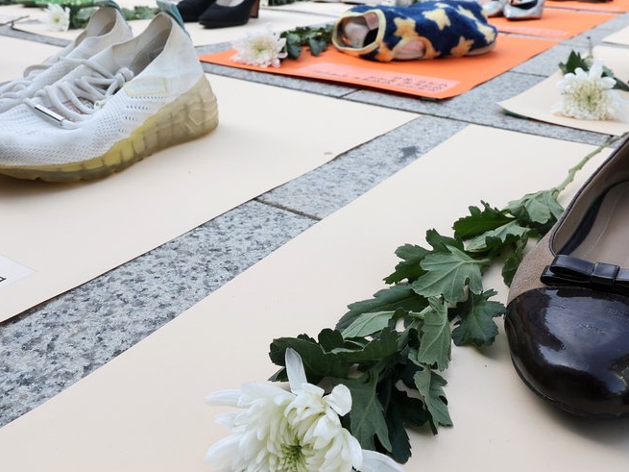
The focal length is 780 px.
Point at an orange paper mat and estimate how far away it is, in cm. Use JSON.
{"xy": [403, 70], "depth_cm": 90.7}
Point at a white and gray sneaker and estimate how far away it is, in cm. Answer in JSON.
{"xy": [99, 111], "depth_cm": 55.0}
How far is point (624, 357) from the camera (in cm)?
31.7
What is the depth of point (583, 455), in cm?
32.4
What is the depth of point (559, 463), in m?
0.321
